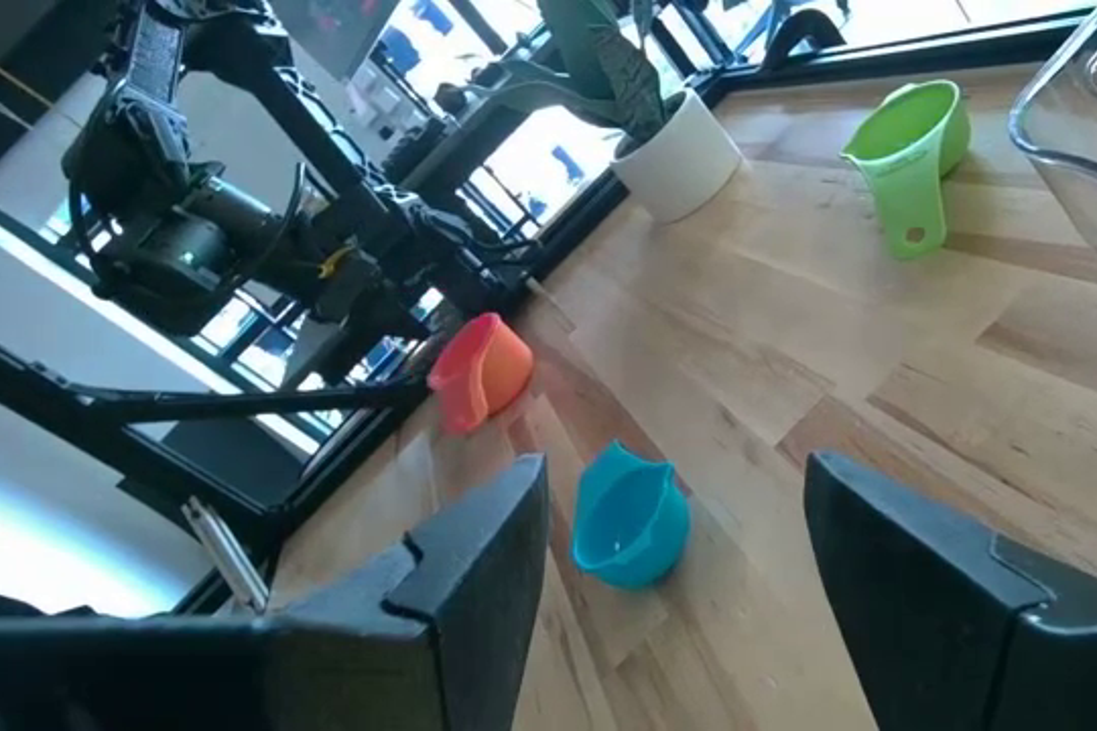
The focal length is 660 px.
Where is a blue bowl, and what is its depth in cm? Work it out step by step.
Pixel: (606, 537)
Endpoints: (603, 581), (653, 463)
Size in pixels = √((653 − 603)² + (581 − 463)²) = 128 px
True size ≈ 6.2 cm
Distance from the camera = focal length × true size ÷ size in pixels = 660 × 6.2 ÷ 128 = 32.0 cm
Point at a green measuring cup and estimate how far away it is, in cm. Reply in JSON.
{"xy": [915, 112], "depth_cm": 38.6}
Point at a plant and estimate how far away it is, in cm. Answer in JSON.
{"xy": [606, 90], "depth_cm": 52.7}
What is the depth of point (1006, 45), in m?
0.404
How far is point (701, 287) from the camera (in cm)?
48.2
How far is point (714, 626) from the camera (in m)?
0.276
